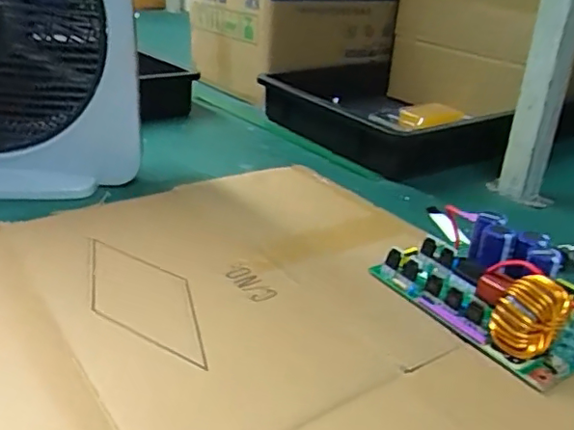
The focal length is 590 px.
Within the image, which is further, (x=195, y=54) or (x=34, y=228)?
(x=195, y=54)

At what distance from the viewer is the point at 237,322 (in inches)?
19.39

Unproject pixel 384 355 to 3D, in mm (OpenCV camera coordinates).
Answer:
(77, 112, 467)

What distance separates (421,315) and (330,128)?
0.390 m

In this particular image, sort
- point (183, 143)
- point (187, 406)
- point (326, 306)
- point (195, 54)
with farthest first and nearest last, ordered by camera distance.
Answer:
point (195, 54) → point (183, 143) → point (326, 306) → point (187, 406)

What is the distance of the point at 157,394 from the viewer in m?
0.415

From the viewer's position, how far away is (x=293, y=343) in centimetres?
47.5

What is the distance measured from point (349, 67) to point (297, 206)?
0.502 m

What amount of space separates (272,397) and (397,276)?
19.3 centimetres

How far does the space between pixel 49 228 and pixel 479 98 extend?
2.423ft

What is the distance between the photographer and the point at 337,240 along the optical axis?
0.626 meters

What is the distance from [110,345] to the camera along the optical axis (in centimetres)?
46.3

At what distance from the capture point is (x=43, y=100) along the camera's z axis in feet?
2.225

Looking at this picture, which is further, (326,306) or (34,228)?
(34,228)

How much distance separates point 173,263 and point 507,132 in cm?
56.1

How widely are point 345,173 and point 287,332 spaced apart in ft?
1.229

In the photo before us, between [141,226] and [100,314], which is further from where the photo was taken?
[141,226]

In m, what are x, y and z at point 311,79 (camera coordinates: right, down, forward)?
(0.046, -0.256, 1.108)

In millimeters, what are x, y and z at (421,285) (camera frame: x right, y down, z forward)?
(126, 67, 551)

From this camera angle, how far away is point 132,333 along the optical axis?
47.6 centimetres

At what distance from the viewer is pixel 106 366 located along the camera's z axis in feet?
1.442

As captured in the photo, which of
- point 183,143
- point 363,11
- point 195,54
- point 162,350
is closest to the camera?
point 162,350

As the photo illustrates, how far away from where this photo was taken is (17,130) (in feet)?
2.270
